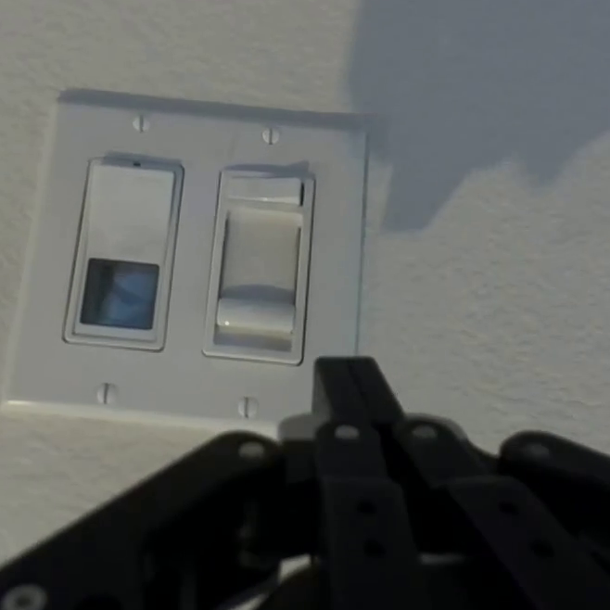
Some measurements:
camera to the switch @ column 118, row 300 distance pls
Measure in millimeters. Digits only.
224
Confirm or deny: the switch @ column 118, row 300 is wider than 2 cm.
yes
